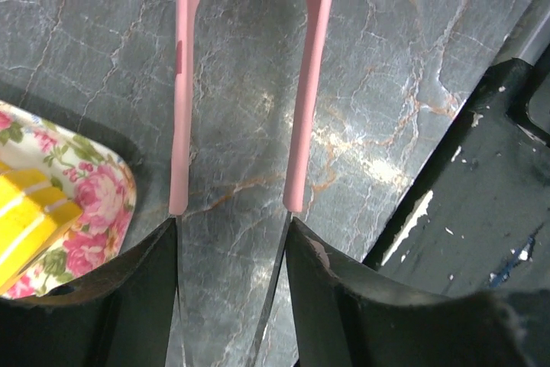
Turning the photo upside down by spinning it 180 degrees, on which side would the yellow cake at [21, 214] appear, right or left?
right
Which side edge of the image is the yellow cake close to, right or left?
left
